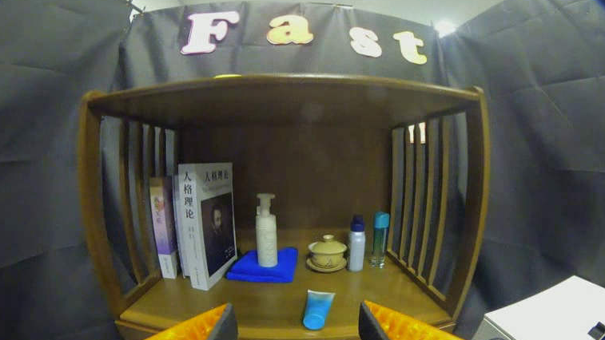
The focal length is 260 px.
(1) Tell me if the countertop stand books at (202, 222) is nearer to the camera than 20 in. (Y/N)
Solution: Y
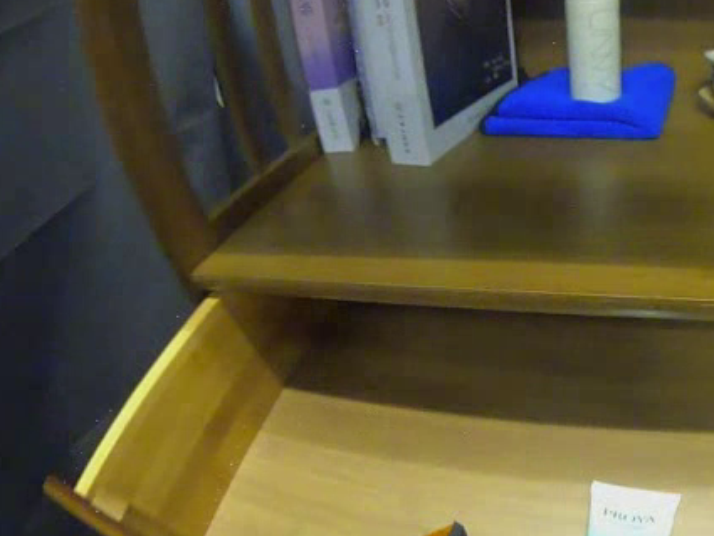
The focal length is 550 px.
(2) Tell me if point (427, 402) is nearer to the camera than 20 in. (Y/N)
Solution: Y
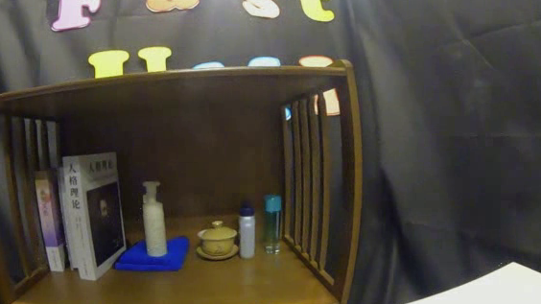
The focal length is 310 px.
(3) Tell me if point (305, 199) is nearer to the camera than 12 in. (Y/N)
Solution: N
